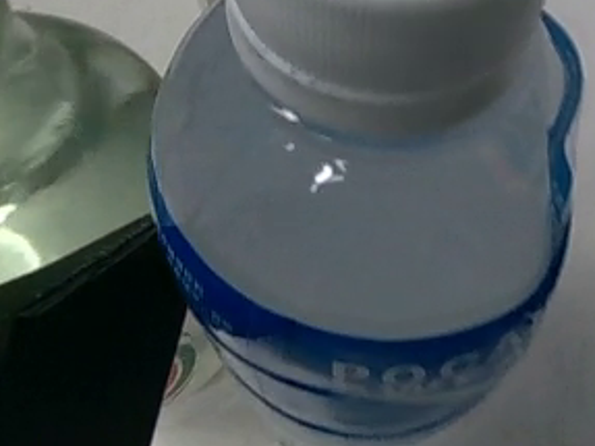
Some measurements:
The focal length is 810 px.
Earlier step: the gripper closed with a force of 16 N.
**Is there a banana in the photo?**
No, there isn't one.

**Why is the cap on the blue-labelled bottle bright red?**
It isn't red; the cap is white.

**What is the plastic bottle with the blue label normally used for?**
It is used for holding a drink.

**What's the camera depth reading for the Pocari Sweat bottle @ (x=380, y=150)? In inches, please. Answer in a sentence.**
It's roughly 3.3 inches from the lens.

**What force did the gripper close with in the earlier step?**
16 N

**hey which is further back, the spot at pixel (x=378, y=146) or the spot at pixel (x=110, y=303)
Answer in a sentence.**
The spot at pixel (x=110, y=303) is farther.

